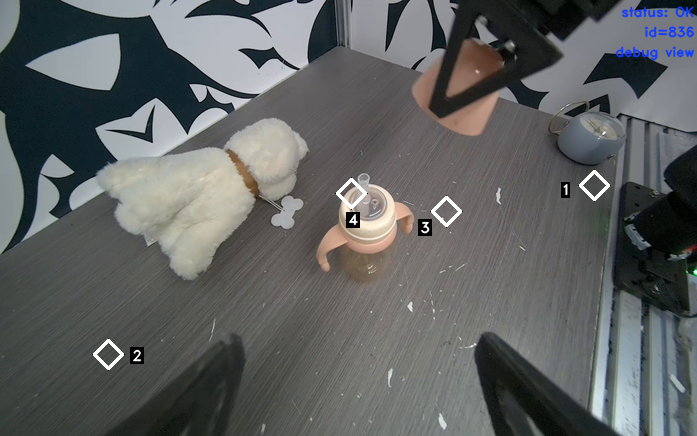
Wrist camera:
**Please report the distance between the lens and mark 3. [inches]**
15.1

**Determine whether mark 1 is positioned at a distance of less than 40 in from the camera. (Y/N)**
Y.

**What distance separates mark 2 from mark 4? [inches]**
12.7

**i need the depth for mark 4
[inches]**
9.9

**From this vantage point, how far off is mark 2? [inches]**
10.8

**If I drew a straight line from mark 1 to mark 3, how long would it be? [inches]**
10.4

